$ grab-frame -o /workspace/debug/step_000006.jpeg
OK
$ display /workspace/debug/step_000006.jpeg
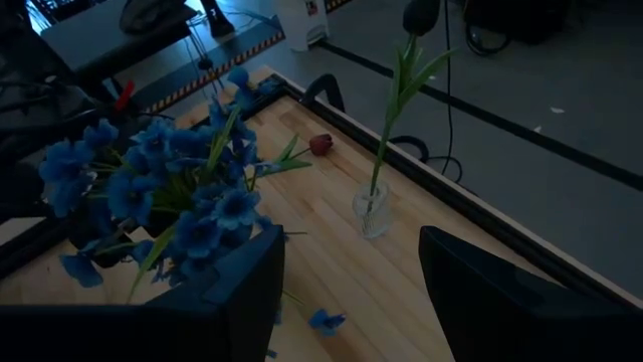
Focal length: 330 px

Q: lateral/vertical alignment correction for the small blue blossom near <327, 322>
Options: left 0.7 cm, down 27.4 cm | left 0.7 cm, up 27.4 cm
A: left 0.7 cm, down 27.4 cm
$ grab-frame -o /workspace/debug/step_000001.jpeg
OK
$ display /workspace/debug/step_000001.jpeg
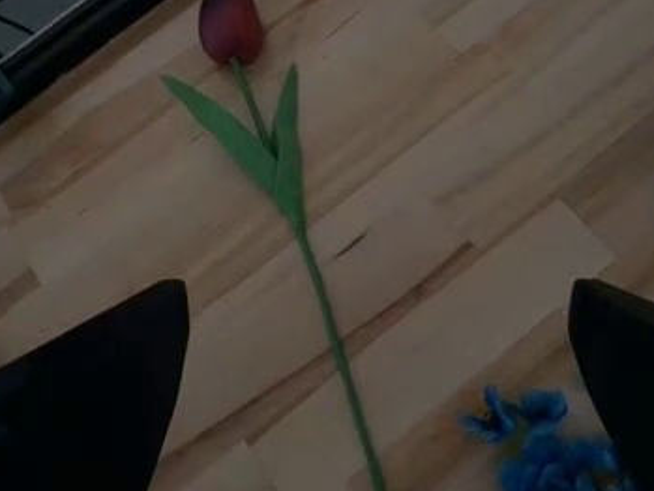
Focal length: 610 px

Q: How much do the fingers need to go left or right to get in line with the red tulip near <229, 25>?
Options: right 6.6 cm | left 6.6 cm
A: left 6.6 cm
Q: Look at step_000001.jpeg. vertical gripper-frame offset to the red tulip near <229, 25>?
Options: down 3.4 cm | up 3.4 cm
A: up 3.4 cm
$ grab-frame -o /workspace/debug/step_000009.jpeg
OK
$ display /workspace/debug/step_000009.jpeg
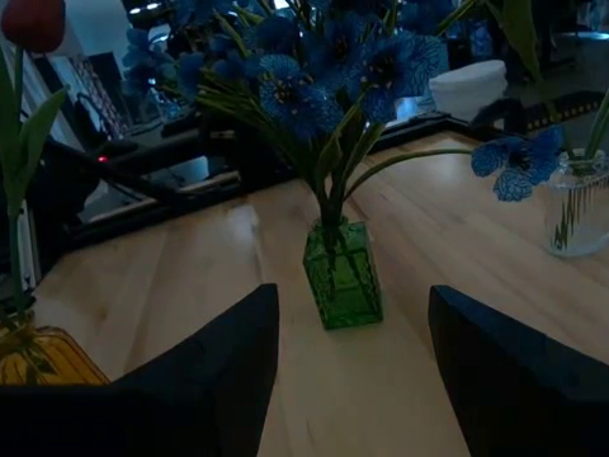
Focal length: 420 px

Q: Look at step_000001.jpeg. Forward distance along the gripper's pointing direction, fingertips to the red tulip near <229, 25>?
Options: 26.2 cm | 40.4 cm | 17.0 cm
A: 26.2 cm
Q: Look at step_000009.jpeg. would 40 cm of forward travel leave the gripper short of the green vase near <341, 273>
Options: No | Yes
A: No
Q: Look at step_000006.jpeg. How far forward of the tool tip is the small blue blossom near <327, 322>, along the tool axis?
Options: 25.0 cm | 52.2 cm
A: 25.0 cm
